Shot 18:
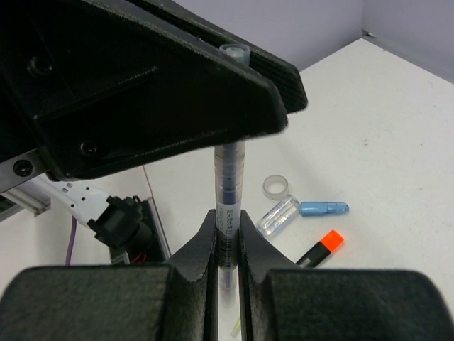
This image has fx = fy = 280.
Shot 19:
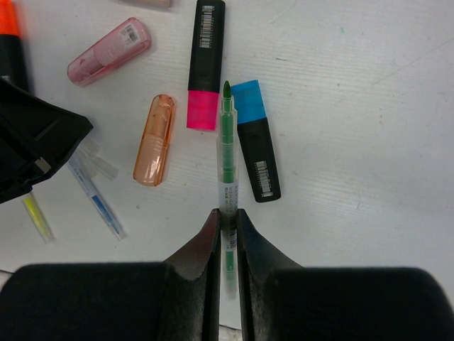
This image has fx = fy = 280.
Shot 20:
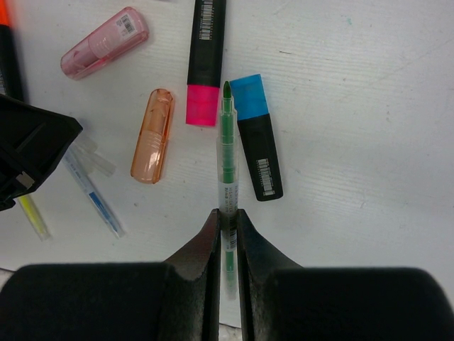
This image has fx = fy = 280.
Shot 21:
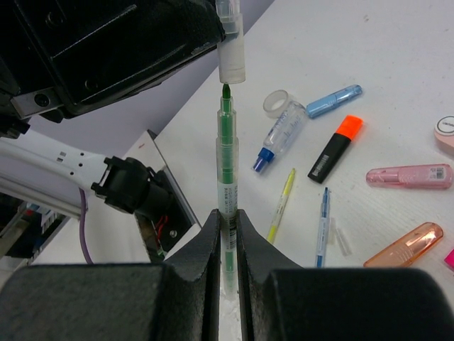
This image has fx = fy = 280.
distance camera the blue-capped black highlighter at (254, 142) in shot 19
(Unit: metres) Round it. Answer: ~0.24 m
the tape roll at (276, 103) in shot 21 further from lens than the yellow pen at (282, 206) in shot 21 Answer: yes
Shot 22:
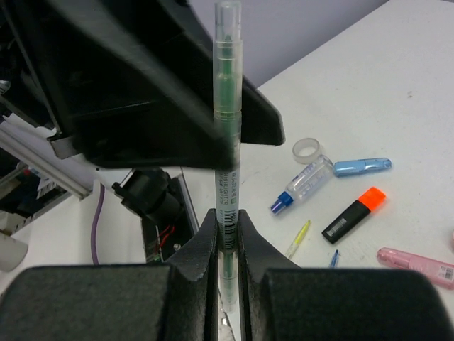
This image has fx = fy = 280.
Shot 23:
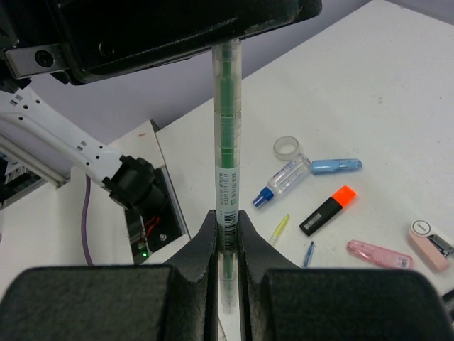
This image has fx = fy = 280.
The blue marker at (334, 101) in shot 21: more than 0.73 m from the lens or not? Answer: no
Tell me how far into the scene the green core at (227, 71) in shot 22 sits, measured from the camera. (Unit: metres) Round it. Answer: ~0.09 m
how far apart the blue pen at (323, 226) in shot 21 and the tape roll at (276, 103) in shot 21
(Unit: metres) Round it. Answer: ~0.26 m
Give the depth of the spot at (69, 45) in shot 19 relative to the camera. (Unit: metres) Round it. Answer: ~0.26 m
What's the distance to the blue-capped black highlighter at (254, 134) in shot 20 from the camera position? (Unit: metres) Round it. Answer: ~0.23 m
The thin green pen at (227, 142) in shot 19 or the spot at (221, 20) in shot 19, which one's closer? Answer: the thin green pen at (227, 142) in shot 19
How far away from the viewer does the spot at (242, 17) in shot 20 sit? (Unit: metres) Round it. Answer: ~0.22 m
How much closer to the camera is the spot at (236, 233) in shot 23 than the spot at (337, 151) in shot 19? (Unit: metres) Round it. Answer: 0.12 m
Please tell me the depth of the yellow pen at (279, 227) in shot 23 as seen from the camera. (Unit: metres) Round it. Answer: ~0.47 m
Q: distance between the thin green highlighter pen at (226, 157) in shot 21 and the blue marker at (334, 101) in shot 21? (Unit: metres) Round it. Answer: ~0.36 m
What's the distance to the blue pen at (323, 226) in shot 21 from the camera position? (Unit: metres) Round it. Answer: ~0.35 m
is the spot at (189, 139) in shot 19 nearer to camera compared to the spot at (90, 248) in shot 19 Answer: yes
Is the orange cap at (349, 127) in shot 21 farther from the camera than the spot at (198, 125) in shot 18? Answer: yes
